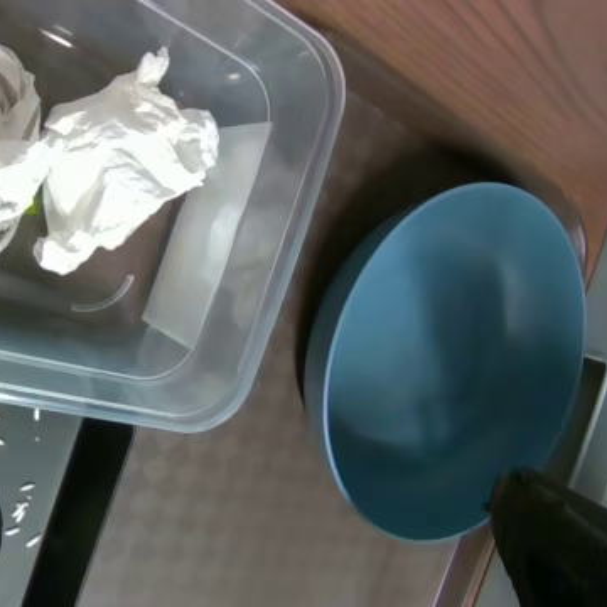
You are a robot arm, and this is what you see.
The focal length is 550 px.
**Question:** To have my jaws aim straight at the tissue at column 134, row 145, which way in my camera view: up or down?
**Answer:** up

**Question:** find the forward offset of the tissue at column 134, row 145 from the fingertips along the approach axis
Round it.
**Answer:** 12 centimetres

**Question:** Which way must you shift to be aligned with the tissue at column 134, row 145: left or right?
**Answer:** left

